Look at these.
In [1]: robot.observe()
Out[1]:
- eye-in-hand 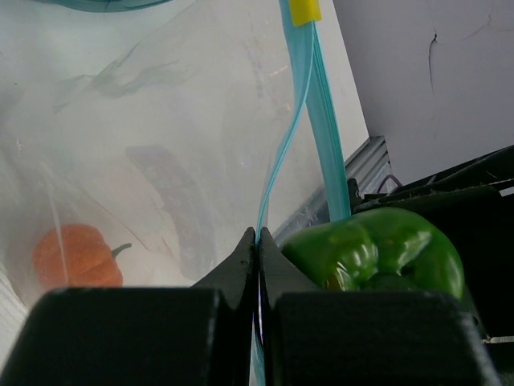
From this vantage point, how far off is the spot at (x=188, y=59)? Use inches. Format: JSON {"answer_in": 15.6}
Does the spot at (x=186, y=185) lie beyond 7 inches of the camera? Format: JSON {"answer": true}
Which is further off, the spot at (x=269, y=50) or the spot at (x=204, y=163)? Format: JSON {"answer": "spot at (x=269, y=50)"}
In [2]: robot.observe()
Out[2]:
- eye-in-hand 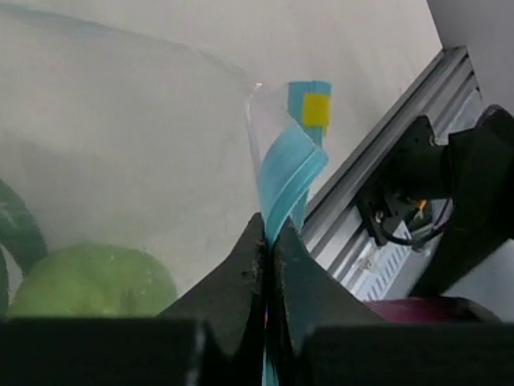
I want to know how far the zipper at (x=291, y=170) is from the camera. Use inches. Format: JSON {"answer_in": 5.4}
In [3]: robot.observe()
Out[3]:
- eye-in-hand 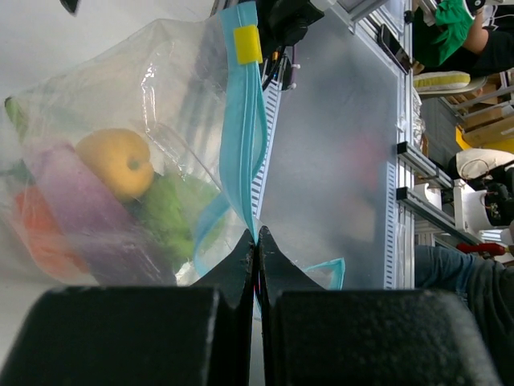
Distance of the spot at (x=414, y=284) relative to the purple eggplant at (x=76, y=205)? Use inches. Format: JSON {"answer_in": 27.8}
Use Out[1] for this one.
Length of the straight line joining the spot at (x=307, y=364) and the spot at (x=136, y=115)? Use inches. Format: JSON {"answer_in": 14.2}
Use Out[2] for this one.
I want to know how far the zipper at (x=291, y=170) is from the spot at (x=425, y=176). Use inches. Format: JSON {"answer_in": 19.9}
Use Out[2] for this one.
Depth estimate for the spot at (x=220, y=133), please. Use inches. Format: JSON {"answer_in": 17.5}
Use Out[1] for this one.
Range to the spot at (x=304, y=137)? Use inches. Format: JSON {"answer_in": 22.7}
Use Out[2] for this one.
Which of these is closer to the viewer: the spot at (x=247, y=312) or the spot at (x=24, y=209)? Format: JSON {"answer": "spot at (x=247, y=312)"}
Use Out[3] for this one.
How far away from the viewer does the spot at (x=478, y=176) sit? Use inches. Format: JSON {"answer_in": 110.0}
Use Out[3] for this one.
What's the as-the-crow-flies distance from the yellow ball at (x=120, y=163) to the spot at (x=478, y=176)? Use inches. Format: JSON {"answer_in": 128.5}
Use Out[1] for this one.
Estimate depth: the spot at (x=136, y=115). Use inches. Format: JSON {"answer_in": 13.7}
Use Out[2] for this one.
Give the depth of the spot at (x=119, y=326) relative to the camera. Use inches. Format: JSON {"answer_in": 1.4}
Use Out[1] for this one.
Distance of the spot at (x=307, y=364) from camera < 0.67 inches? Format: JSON {"answer": false}
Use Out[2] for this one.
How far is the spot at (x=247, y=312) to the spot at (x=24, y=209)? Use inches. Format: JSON {"answer_in": 11.3}
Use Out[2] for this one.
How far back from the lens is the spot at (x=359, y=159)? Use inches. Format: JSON {"answer_in": 23.5}
